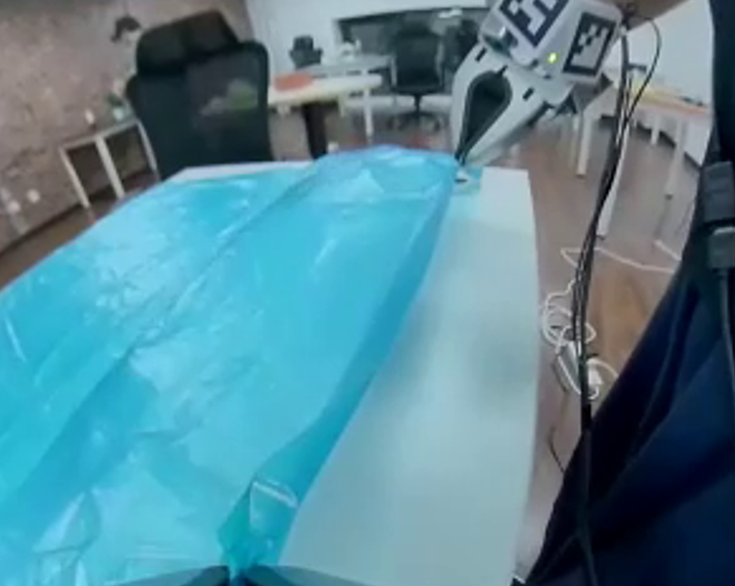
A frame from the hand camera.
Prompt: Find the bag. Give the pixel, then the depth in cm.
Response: 190,329, 28 centimeters

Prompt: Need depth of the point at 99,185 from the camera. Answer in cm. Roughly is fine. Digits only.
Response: 360

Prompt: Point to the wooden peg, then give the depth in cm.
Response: Not in the image

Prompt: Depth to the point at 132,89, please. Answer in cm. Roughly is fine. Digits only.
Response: 116

